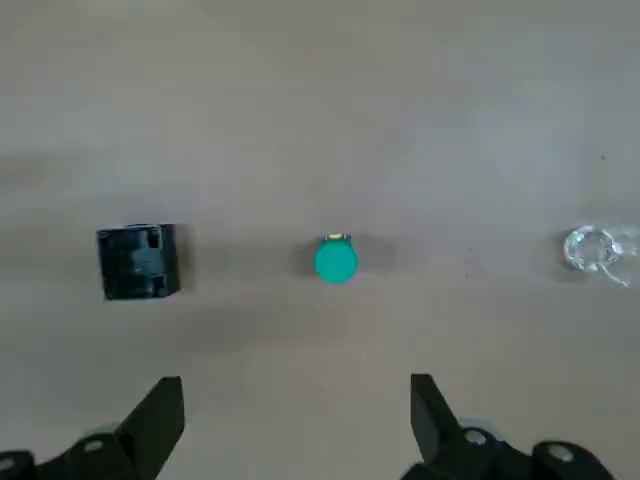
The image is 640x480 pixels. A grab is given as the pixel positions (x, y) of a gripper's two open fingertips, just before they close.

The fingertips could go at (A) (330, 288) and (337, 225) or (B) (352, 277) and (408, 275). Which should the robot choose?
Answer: A

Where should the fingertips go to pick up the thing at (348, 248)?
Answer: [[308, 246], [367, 268]]

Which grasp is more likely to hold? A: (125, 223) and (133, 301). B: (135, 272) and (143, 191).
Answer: A

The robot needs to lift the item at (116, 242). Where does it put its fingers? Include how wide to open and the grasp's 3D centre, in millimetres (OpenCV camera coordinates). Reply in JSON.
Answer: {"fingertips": [[133, 221], [145, 301]], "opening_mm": 90, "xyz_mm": [-200, 22, 426]}

